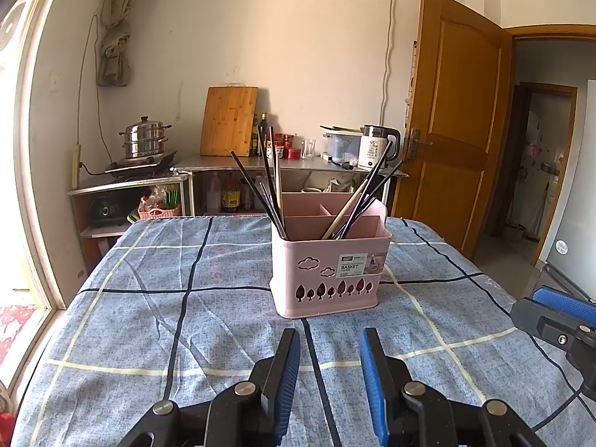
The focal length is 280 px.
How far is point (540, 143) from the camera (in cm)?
264.3
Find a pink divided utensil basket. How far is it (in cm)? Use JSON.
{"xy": [319, 277], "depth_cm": 34.6}
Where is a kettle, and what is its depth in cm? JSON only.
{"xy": [374, 142], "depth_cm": 128.5}
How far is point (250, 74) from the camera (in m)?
1.320
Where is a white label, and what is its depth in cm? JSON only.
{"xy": [351, 265], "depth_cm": 35.3}
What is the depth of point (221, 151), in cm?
144.5
